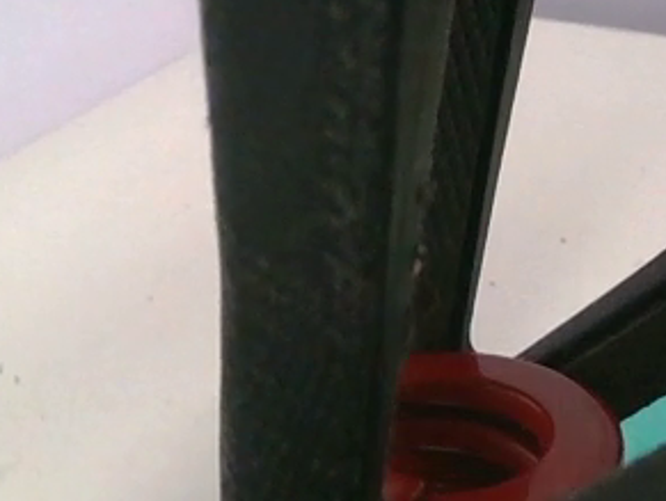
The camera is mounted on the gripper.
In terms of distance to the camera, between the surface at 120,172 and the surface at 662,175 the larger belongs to the surface at 120,172.
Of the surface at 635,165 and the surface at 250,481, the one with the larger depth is the surface at 635,165.
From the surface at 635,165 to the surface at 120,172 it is 296 millimeters.
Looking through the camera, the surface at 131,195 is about 527 millimeters away.
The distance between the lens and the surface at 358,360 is 51 millimeters.
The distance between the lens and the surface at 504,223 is 441 millimeters.
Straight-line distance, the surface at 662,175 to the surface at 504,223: 89 millimeters.
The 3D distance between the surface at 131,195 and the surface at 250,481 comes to 484 millimeters.
